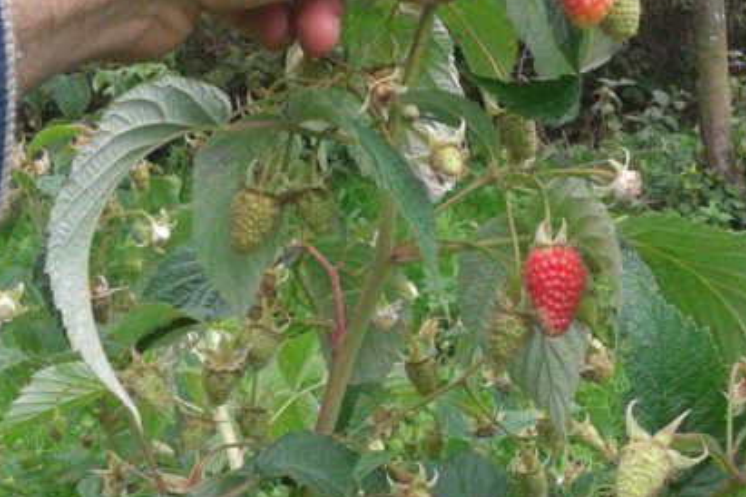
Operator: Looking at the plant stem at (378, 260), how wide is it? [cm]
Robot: 0.5 cm
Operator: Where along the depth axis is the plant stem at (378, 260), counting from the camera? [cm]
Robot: 49.2 cm
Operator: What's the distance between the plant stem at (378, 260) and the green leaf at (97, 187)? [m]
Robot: 0.088 m
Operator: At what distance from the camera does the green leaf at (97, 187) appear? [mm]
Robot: 431 mm
